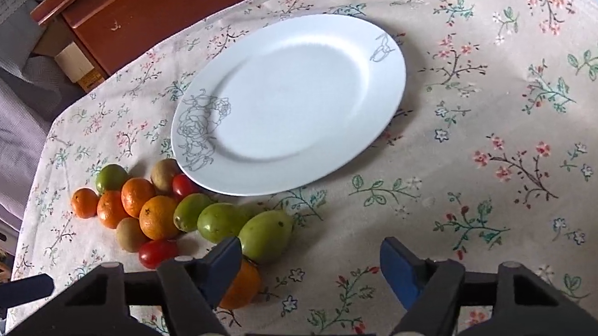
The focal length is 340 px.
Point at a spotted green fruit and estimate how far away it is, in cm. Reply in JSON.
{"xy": [264, 238], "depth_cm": 18.8}
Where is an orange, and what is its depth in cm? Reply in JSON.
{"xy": [138, 191], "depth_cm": 24.2}
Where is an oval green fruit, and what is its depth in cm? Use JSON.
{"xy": [189, 209], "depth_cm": 22.0}
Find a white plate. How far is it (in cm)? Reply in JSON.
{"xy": [297, 97], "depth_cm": 27.6}
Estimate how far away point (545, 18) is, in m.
0.180
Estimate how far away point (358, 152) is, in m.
0.212
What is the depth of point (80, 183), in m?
0.321
